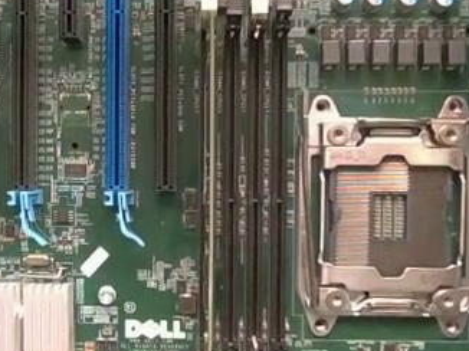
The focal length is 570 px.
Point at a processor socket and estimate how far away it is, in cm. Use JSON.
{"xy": [387, 200], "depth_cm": 24.1}
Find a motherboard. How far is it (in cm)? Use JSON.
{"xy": [228, 151], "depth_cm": 24.4}
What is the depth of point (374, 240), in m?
0.241
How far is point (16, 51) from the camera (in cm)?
24.5
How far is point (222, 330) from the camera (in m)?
0.245
